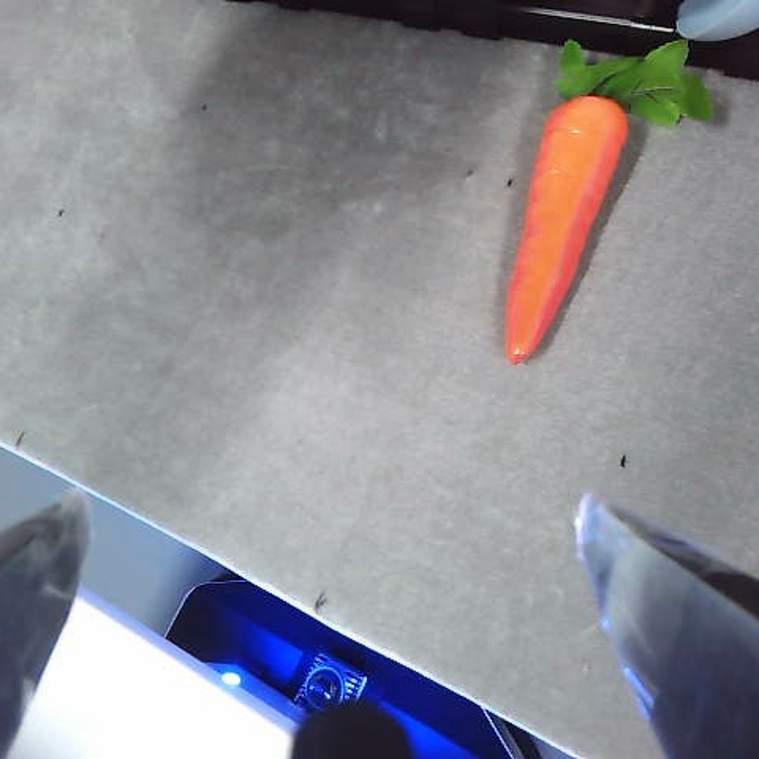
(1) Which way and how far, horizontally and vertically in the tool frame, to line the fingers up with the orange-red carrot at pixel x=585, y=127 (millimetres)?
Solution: Right: 122 millimeters; up: 60 millimeters.
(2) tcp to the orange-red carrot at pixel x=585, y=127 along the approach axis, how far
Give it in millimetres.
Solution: 259 millimeters.
